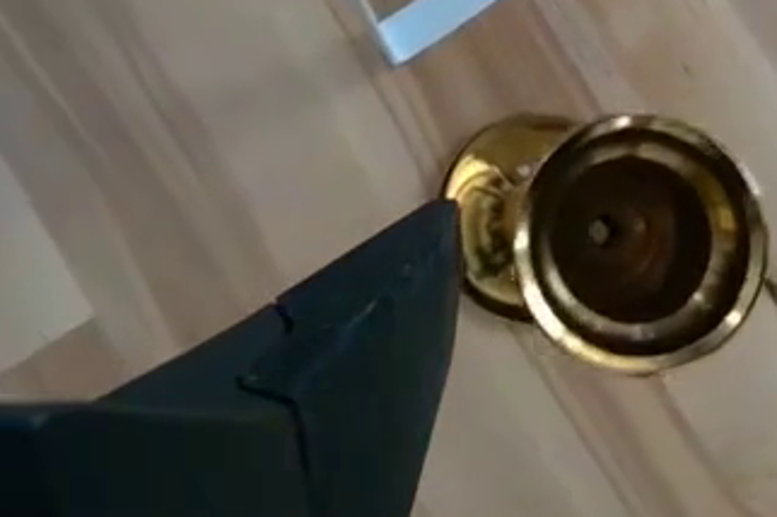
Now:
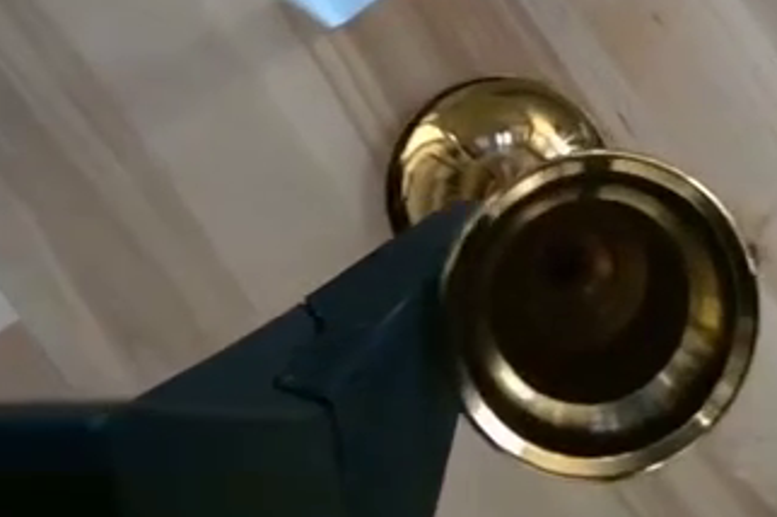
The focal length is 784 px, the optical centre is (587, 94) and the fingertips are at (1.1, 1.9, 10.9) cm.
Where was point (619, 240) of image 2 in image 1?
[652, 207]
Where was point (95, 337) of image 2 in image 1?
[163, 338]
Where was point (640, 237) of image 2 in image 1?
[670, 202]
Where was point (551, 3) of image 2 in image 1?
[592, 52]
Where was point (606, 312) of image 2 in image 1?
[651, 264]
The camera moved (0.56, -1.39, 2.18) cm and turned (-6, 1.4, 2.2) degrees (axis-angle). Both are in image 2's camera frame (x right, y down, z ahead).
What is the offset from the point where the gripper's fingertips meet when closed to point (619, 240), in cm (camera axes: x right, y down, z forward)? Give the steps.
In image 1: (652, 207)
Lens distortion: small
Without the rotation = (652, 207) rotated by (6, -1.4, -2.2) degrees = (635, 122)
Shift in y = 122 - 240 = -118 px
Pixels from centre = 122 - 94 = 28 px
Depth = (focal length * move down - pixels from centre * move ahead) / shift = (784 * (-1.39) - 28 * 2.18) / (-118) = (-1089.76 - 61.04) / (-118) = -1150.8 / (-118) = 9.8 cm
Right of the camera = (x - centre x) * depth / focal length = (619 - 587) * 9.8 / 784 = 0.4 cm
Down from the camera = (y - centre y) * depth / focal length = (240 - 94) * 9.8 / 784 = 1.8 cm
Offset = (right, down, depth) - fingertips = (0.4, 1.8, 9.8) - (1.1, 1.9, 10.9) = (-0.7, -0.1, -1.1) cm
Between the fingers? yes
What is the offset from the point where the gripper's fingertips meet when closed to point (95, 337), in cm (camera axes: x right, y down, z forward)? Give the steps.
In image 1: (163, 338)
Lens distortion: small
Without the rotation = (163, 338) rotated by (6, -1.4, -2.2) degrees = (158, 269)
Shift in y = 269 - 337 = -68 px
Pixels from centre = 269 - 94 = 175 px
Depth = (focal length * move down - pixels from centre * move ahead) / shift = (784 * (-1.39) - 175 * 2.18) / (-68) = (-1089.76 - 381.5) / (-68) = -1471.26 / (-68) = 21.6 cm
Right of the camera ≈ -13.7 cm
Down from the camera ≈ 6.8 cm
Offset = (right, down, depth) - fingertips = (-13.7, 6.8, 21.6) - (1.1, 1.9, 10.9) = (-14.8, 4.9, 10.7) cm
Between the fingers? no
